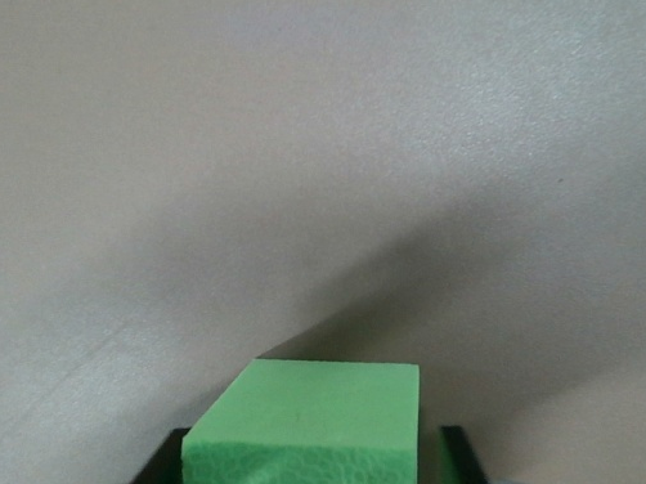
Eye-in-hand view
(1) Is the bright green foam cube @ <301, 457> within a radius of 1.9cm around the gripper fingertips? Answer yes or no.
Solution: no
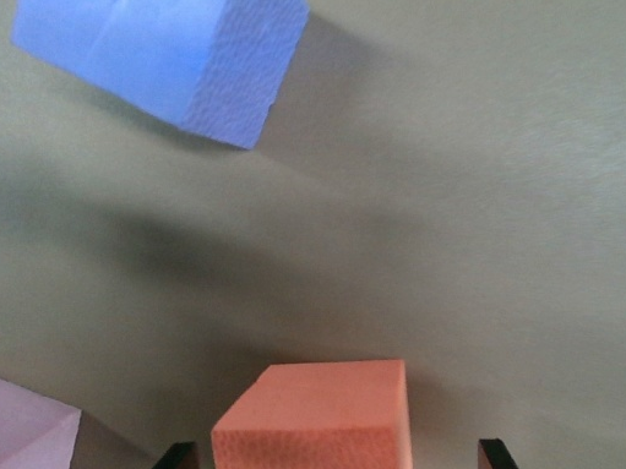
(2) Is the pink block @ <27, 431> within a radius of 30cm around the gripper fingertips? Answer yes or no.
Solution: yes
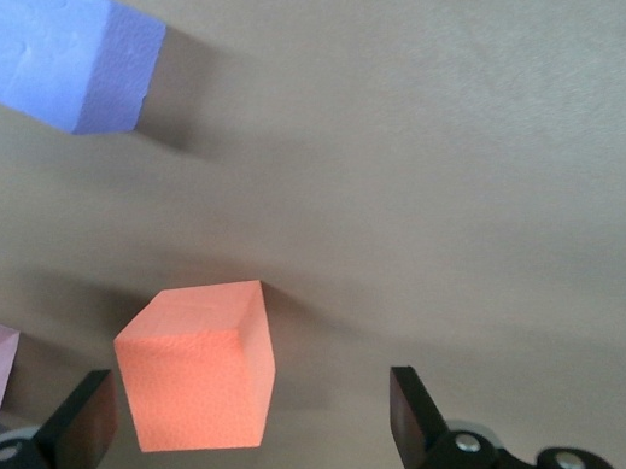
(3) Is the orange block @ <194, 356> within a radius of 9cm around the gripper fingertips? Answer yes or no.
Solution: yes
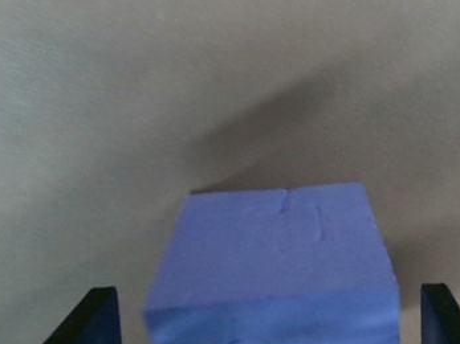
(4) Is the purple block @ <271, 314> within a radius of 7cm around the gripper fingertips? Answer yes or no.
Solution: yes
